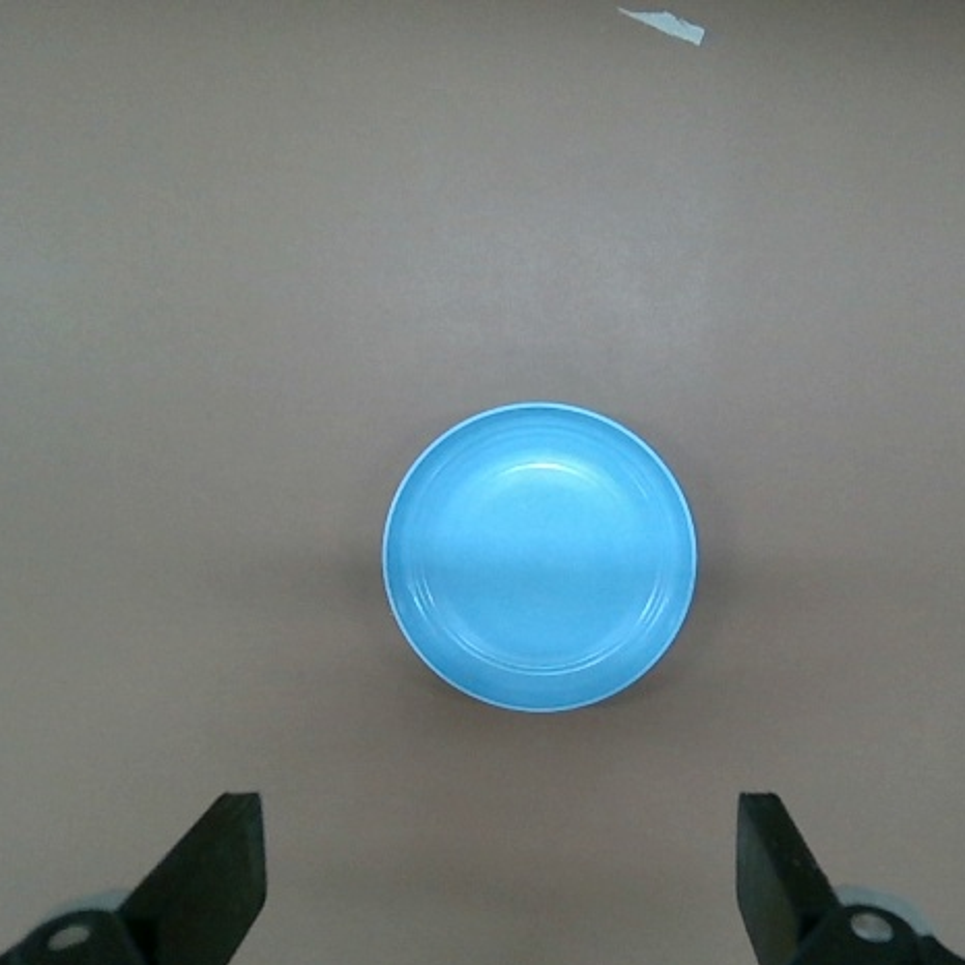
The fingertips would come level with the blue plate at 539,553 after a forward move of 0.360 m.
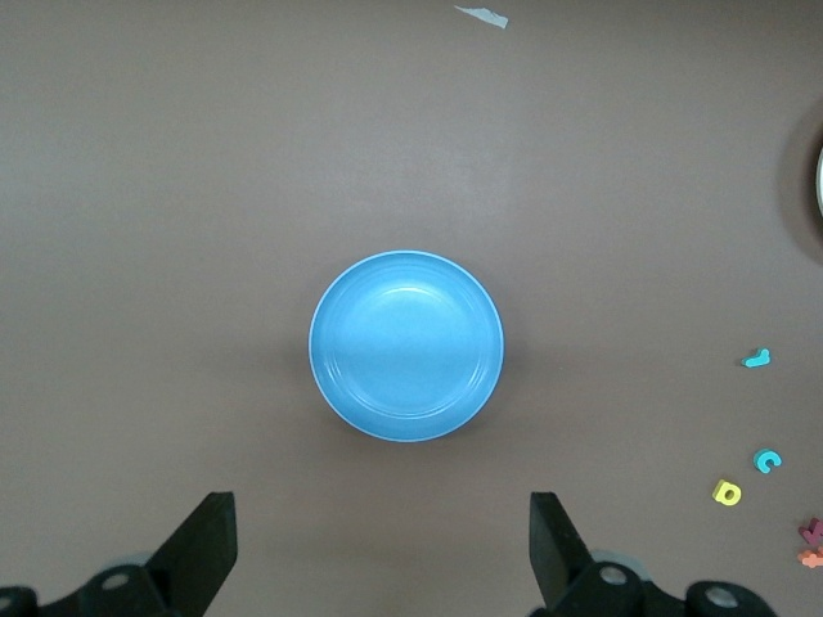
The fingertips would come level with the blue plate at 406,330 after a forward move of 0.361 m.
